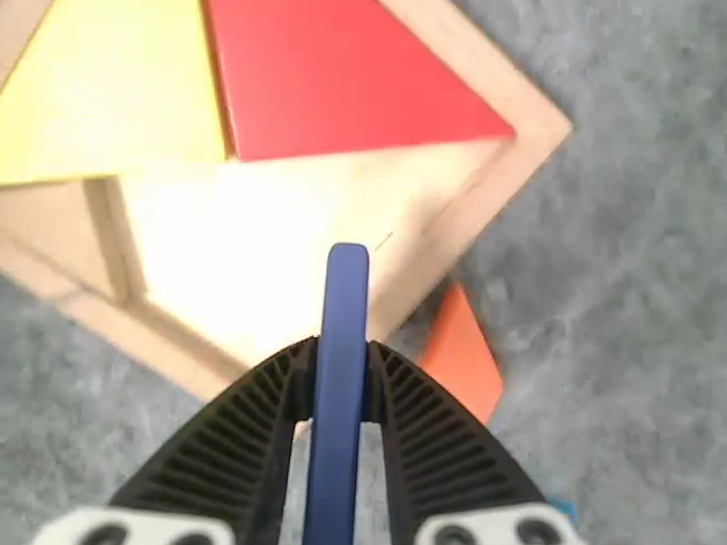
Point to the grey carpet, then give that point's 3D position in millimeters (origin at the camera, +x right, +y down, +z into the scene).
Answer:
(644, 286), at (84, 4, 154)

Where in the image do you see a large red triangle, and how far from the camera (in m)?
(329, 66), 0.124 m

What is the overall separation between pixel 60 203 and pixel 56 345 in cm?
4.6

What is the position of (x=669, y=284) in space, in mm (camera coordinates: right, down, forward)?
(91, 4, 154)

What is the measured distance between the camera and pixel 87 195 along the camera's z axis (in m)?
0.136

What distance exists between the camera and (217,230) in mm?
145

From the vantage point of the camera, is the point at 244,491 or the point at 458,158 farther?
the point at 458,158

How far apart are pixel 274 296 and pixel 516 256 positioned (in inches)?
2.79

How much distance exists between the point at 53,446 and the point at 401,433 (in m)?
0.131

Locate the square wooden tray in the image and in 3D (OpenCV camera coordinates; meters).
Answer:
(521,140), at (0.040, -0.033, 0.130)

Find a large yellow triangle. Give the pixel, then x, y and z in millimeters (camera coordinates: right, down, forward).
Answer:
(98, 101), at (-63, -41, 126)

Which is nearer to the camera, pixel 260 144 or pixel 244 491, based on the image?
pixel 244 491

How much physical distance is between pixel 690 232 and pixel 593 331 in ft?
0.129

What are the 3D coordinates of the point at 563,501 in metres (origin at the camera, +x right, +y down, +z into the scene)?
(0.070, 0.080, 0.180)

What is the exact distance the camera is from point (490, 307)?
154 mm

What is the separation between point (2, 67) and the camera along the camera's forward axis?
0.125 metres

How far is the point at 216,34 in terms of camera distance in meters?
0.122

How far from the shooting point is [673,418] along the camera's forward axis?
0.553 feet

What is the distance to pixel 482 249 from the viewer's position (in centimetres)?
14.9

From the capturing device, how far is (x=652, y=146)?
0.463 ft

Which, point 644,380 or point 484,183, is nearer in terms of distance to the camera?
point 484,183
